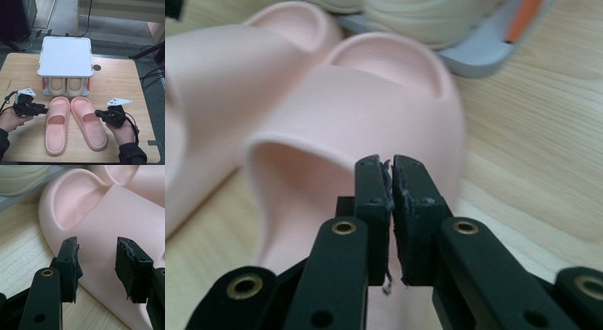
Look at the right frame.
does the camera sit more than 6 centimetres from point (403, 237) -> Yes
